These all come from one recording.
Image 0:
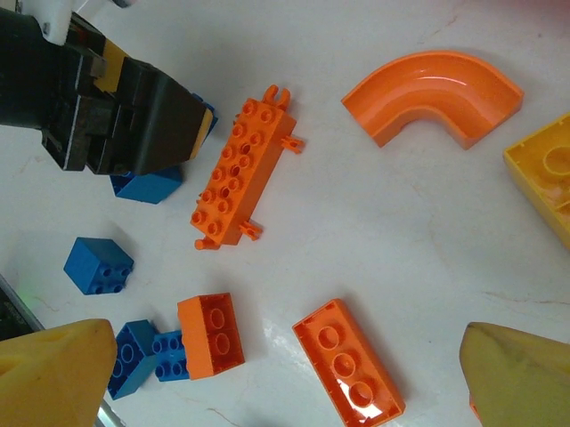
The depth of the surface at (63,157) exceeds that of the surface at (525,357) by 4.2 inches.
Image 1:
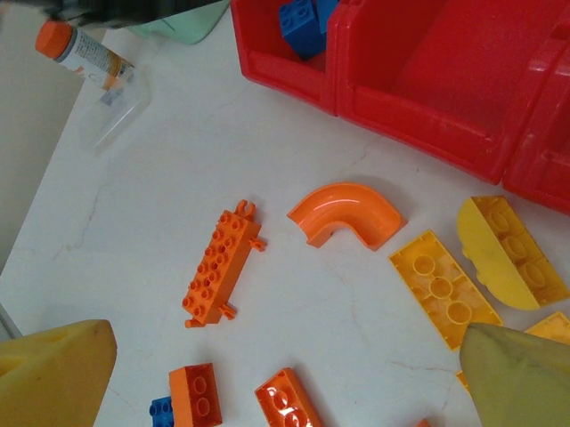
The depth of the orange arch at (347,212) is 10.0 inches.
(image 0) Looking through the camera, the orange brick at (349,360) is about 7.4 inches away.
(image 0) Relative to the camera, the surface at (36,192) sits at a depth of 15.2 inches.
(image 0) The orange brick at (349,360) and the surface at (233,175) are 5.3 inches apart.
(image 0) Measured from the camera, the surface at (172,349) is 9.1 inches away.
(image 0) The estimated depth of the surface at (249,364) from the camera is 9.0 inches.
